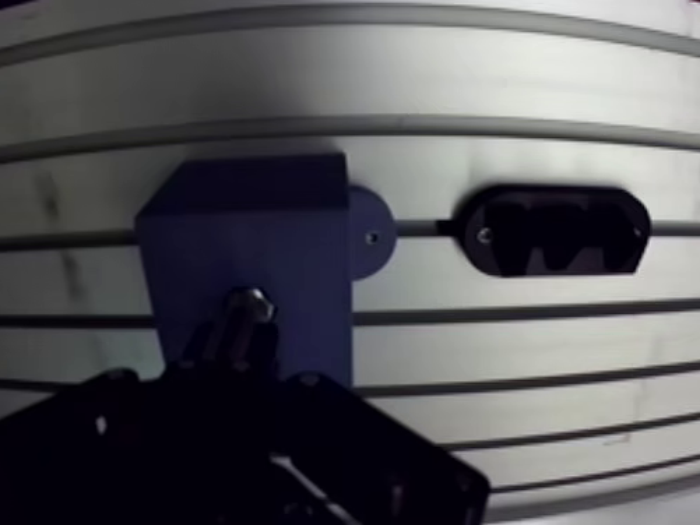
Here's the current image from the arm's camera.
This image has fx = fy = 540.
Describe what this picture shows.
A dark gripper reaches toward a blue block fixed to a pale grooved surface, with a black rounded piece mounted to its right.
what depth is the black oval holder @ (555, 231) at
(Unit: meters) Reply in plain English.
Measured from the camera, the black oval holder @ (555, 231) is 0.226 metres away.
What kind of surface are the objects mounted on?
They are mounted on a pale, slotted panel with long parallel grooves.
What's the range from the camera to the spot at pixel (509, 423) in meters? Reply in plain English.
From the viewpoint of this photo, the spot at pixel (509, 423) is 0.315 metres away.
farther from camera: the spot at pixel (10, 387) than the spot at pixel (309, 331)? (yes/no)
Yes.
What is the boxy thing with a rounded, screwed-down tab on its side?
A dark blue block
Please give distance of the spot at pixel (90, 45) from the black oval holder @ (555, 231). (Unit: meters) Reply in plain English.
Measured point to point, the spot at pixel (90, 45) and the black oval holder @ (555, 231) are 0.229 metres apart.
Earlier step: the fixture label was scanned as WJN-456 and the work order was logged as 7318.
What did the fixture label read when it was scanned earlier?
WJN-456
